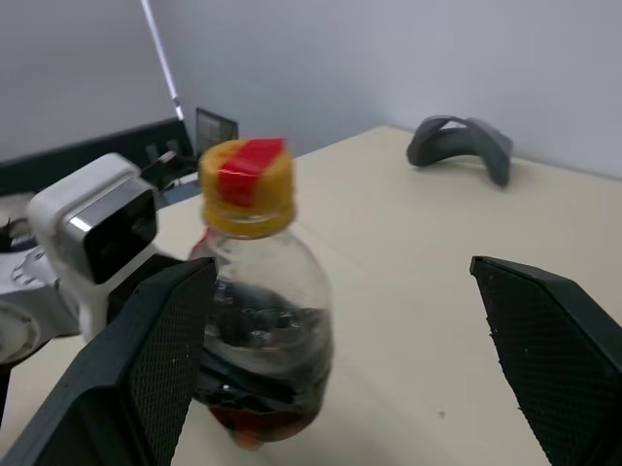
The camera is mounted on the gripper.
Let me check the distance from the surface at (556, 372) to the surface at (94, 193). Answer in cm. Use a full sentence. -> The estimated distance from the surface at (94, 193) to the surface at (556, 372) is 16.7 cm.
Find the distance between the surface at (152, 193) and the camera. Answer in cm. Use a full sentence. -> In this image, the depth of the surface at (152, 193) is roughly 17.0 cm.
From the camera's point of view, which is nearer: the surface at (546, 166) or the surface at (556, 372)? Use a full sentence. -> Of the surface at (556, 372) and the surface at (546, 166), the one nearer the lens is the surface at (556, 372).
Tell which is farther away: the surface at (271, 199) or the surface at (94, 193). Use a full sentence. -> Comparing the surface at (271, 199) with the surface at (94, 193), the object at greater depth is the surface at (94, 193).
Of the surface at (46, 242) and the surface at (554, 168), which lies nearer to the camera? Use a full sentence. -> Comparing the surface at (46, 242) and the surface at (554, 168), the smaller distance from the camera belongs to the surface at (46, 242).
